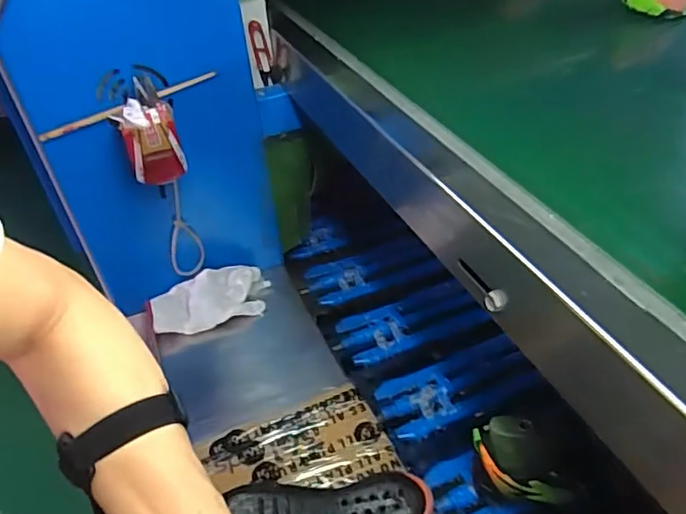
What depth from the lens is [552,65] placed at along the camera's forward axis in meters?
0.932

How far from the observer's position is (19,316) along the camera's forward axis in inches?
12.91

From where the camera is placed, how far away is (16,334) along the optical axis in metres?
0.333

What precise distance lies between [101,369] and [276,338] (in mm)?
565

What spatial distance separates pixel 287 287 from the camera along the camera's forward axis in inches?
37.78

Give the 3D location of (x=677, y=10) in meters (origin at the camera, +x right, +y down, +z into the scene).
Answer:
(0.413, -0.305, 0.694)

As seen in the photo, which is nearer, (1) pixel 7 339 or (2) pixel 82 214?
(1) pixel 7 339

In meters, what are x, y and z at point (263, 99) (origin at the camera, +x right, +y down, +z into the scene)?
(-0.112, -0.221, 0.791)

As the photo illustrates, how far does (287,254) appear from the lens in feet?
3.345

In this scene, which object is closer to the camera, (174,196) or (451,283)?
(174,196)

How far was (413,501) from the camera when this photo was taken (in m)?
0.614

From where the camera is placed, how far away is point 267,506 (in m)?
0.629

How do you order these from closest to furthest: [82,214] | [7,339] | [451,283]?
[7,339], [82,214], [451,283]

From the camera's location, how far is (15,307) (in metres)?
0.325

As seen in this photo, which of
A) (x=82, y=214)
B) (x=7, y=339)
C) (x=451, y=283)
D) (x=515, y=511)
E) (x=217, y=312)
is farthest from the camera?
(x=451, y=283)

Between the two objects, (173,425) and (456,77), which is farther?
(456,77)

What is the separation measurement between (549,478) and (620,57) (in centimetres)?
56.1

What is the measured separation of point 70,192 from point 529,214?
0.610 metres

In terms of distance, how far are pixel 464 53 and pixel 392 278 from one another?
1.297ft

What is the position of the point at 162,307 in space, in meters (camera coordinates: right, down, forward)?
(-0.276, 0.077, 0.861)

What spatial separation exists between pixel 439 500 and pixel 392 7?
0.700 m

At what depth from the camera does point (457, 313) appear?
913mm

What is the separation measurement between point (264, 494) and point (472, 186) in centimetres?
41.9
